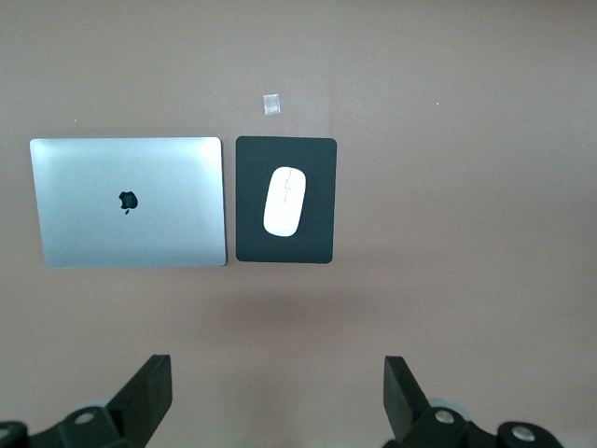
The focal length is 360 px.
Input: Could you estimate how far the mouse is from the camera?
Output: approx. 590 mm
